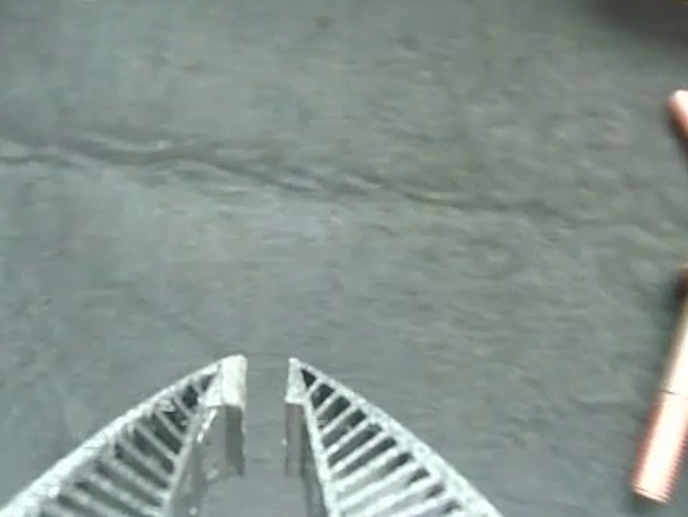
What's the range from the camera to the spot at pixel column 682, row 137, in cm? 23.5
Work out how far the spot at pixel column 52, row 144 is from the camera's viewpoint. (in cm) 21.2
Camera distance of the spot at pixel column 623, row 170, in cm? 22.9
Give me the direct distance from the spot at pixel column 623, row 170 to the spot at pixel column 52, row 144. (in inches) 6.5
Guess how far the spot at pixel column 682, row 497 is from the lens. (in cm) 20.5
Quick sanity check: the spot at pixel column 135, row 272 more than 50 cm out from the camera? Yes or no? no
